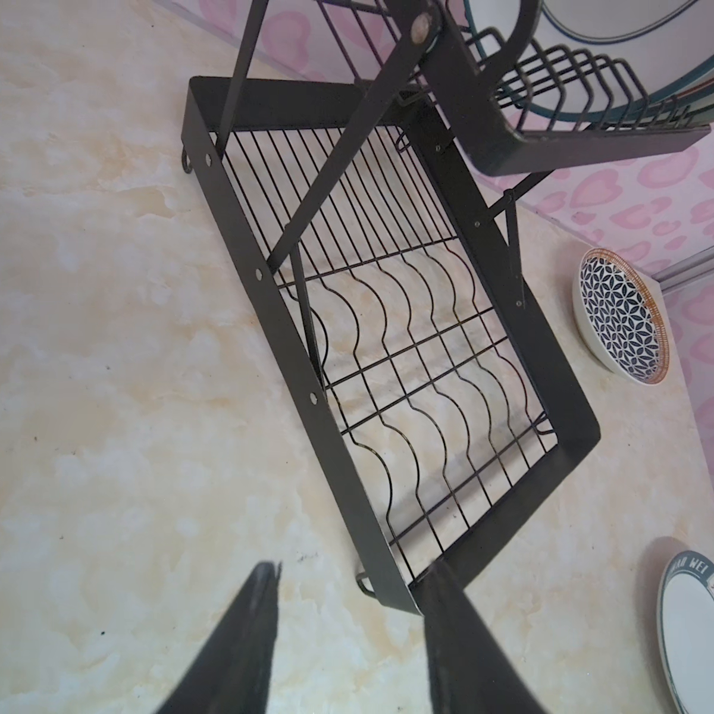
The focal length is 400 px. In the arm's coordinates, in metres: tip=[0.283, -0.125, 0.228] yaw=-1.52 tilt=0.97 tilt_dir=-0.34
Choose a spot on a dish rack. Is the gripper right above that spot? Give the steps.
Dish rack: at (444, 410)
Spot straight below the gripper: (196, 554)
Error right in the image ≈ 0.223 m
Error up in the image ≈ 0.121 m
Image right, in the arm's axes = (cos(yaw), sin(yaw)) = (cos(-1.52), sin(-1.52)) = (0.051, -0.999)
Image up, in the arm's axes = (-sin(yaw), cos(yaw)) = (0.999, 0.051)
Move = error right × image right + error up × image up = 0.223 × (0.051, -0.999) + 0.121 × (0.999, 0.051) = (0.132, -0.217) m
Goal = tip + move = (0.283, -0.125) + (0.132, -0.217) = (0.415, -0.342) m
Length of the move = √(0.132² + (-0.217)²) = 0.254 m
Lined up (within 0.02 m)? 0.254 ≥ 0.02, so no
